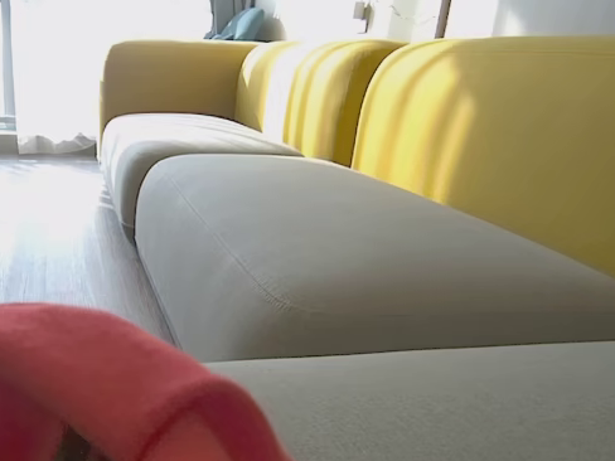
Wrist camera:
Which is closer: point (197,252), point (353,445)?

point (353,445)

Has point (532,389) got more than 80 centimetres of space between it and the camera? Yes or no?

no

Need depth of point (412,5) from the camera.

about 234.0 centimetres

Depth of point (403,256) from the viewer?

about 93.3 centimetres

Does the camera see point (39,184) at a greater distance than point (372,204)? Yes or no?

yes

